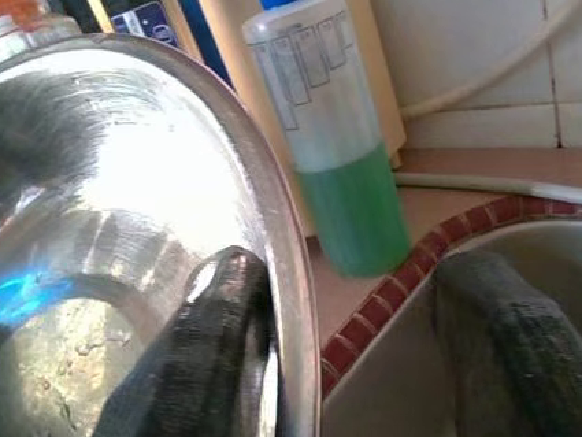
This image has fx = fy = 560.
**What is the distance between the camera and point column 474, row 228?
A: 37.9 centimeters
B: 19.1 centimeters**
A: 37.9 centimeters

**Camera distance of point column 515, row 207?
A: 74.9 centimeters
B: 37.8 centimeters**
B: 37.8 centimeters

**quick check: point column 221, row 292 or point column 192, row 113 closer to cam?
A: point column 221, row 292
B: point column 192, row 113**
A: point column 221, row 292

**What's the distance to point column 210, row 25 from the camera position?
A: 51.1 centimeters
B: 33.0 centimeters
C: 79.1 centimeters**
B: 33.0 centimeters

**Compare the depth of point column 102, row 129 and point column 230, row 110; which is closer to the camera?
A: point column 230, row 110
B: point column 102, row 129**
A: point column 230, row 110

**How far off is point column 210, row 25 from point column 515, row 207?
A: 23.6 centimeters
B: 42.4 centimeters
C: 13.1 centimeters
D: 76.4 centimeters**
A: 23.6 centimeters

